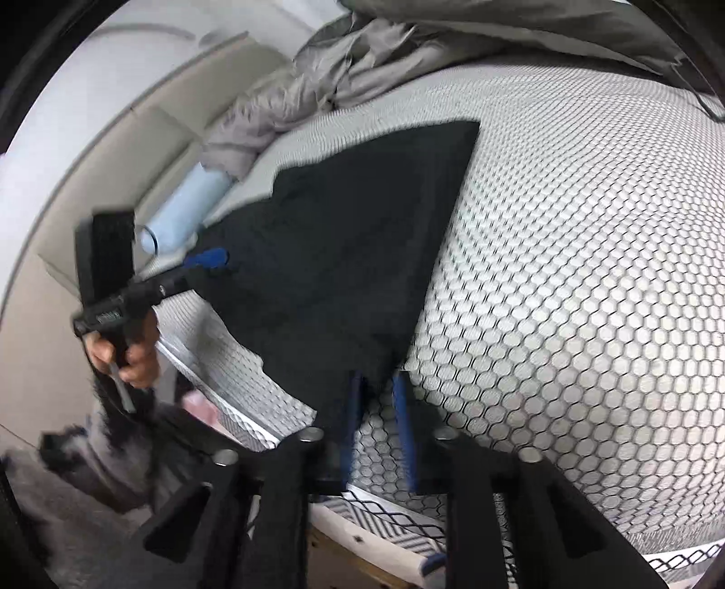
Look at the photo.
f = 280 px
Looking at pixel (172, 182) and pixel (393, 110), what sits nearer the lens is pixel (393, 110).
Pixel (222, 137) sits 31 inches from the camera.
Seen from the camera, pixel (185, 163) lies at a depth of 42 inches.
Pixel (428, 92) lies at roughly 17 inches from the camera.
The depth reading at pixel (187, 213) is 31 inches.
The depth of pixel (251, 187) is 27 inches.
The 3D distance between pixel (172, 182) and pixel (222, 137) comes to 20 inches.
